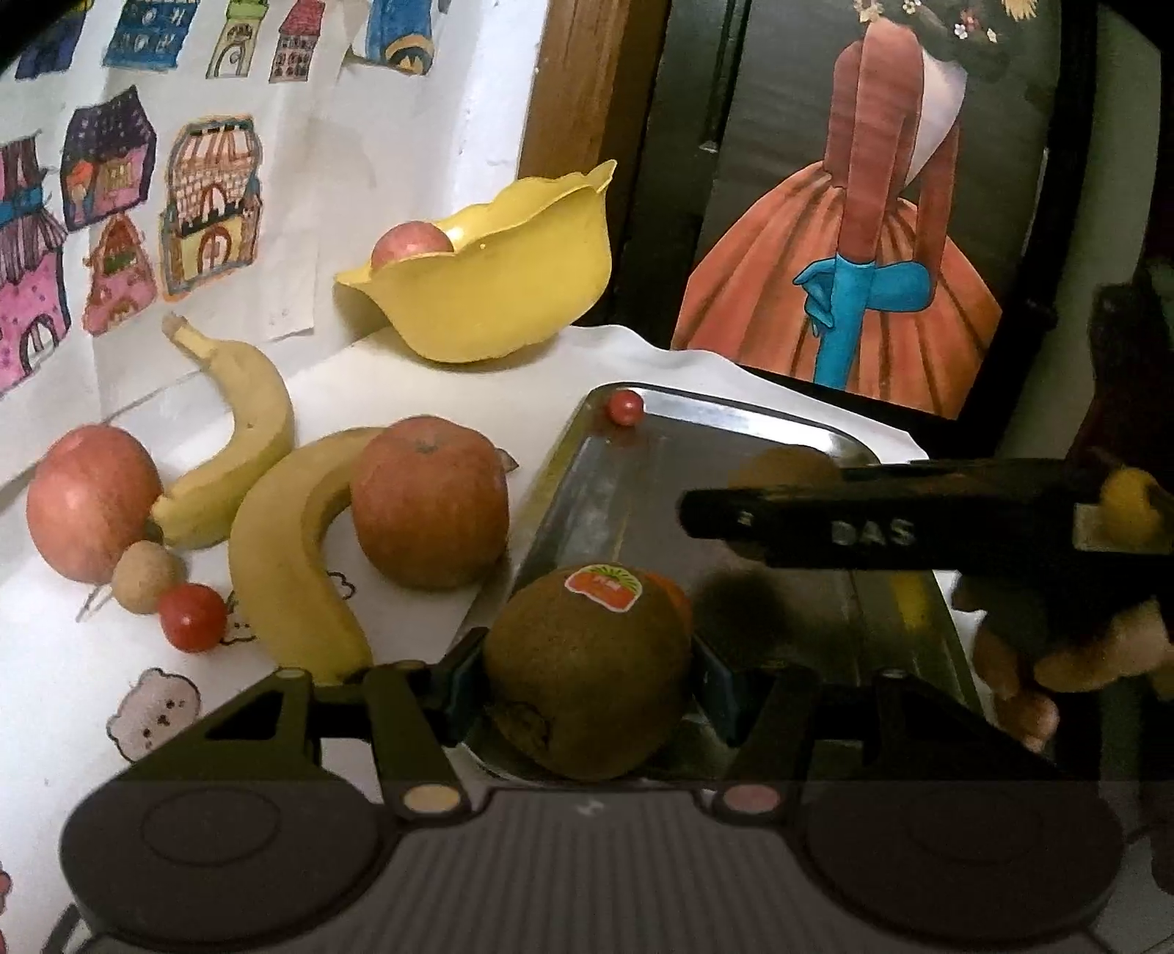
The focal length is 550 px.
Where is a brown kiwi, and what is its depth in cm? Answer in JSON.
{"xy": [588, 668], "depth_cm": 11.7}
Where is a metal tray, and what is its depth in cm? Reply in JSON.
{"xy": [734, 426], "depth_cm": 37.2}
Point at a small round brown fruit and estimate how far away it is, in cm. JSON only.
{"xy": [147, 577], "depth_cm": 14.9}
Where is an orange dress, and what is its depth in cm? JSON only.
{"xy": [866, 243], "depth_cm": 68.0}
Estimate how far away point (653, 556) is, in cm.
24.6
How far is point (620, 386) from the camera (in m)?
0.376
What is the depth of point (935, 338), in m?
0.769
